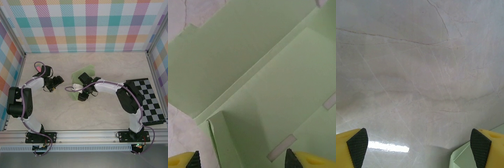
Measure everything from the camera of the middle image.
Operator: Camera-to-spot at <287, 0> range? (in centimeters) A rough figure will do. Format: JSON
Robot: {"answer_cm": 13}
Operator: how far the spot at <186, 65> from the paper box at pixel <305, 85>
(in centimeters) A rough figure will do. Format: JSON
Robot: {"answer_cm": 7}
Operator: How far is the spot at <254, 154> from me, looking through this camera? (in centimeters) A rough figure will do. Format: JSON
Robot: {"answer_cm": 12}
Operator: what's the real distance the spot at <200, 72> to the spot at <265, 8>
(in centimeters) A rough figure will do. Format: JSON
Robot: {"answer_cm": 5}
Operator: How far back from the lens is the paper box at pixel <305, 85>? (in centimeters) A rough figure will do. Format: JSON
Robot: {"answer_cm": 12}
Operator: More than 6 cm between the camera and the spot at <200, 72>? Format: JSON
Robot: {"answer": true}
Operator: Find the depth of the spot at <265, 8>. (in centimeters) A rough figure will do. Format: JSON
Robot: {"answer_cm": 12}
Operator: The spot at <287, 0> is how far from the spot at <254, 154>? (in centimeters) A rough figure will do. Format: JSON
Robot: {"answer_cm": 9}
